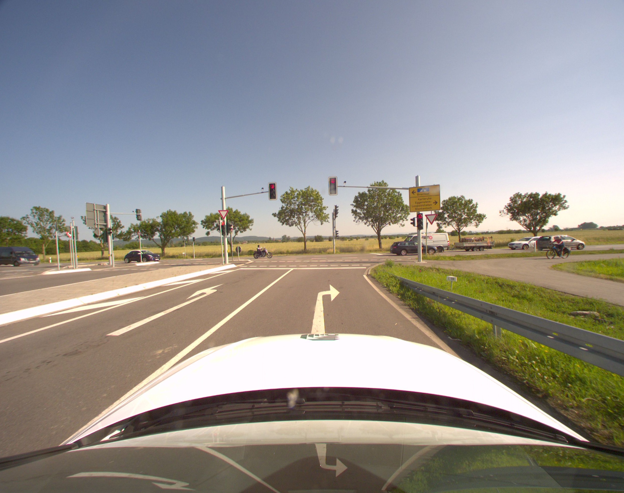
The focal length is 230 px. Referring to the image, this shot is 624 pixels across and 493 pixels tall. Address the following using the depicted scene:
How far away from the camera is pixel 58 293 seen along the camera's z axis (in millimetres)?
6883

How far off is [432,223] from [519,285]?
26.2ft

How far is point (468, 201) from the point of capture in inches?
1612

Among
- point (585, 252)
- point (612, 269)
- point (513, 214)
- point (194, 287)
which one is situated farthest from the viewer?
point (513, 214)

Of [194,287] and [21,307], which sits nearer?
[21,307]

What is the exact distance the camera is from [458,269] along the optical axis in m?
12.5

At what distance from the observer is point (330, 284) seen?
27.5 ft

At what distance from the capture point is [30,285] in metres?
9.77

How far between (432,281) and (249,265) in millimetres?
11826

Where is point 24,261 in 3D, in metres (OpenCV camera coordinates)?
(-37.74, 2.05, 30.17)

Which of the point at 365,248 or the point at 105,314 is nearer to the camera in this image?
the point at 105,314

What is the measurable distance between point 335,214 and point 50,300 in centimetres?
2550

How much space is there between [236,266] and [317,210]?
26.2 m

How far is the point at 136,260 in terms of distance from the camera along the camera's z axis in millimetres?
26455

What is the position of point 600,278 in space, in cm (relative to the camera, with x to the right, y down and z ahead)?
(1225, 141, 1006)

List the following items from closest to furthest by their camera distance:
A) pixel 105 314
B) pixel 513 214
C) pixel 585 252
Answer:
pixel 105 314 < pixel 585 252 < pixel 513 214

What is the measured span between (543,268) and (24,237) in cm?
9178

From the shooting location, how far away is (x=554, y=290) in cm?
811

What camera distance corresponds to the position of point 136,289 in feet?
26.1

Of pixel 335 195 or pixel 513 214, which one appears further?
pixel 513 214

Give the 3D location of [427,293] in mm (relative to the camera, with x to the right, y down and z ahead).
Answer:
(2814, 1204, 5885)

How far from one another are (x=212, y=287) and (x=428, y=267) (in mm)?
11538

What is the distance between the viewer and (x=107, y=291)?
7.10 meters
